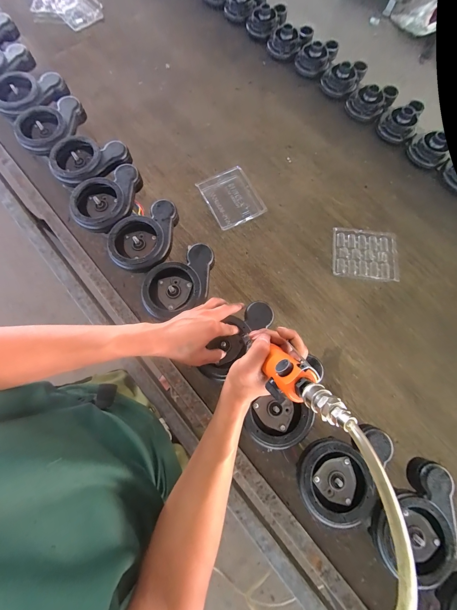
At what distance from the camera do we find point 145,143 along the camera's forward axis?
2.601ft

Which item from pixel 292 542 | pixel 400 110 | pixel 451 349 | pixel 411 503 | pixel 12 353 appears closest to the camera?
pixel 12 353

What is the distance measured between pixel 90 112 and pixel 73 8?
0.491 meters

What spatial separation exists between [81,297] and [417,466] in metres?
0.807

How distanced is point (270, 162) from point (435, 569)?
95.8 cm

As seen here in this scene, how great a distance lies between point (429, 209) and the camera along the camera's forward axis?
73.2 centimetres

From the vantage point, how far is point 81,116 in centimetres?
59.7

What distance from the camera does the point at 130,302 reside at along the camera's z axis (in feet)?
2.158

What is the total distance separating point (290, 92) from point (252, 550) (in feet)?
6.455

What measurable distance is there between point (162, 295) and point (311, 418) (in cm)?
34.9

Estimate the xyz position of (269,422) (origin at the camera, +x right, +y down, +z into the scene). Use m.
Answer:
(0.070, 0.199, 0.415)

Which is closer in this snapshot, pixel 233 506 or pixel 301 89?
pixel 233 506

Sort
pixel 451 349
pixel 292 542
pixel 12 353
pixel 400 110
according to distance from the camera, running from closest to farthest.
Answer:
pixel 12 353 → pixel 292 542 → pixel 451 349 → pixel 400 110

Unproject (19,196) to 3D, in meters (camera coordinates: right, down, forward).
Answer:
(-0.641, -0.332, 0.747)

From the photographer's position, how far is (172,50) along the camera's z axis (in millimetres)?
921

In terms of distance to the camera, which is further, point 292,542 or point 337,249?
point 337,249

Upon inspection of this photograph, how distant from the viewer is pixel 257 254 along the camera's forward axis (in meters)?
0.690

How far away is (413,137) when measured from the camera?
786mm

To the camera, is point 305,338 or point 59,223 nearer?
point 305,338

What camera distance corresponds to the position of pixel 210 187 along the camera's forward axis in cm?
74.1

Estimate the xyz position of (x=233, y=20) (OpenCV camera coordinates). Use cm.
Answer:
(2.1, -112.4, 96.0)

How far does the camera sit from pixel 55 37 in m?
0.896

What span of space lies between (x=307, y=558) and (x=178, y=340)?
1.831 ft
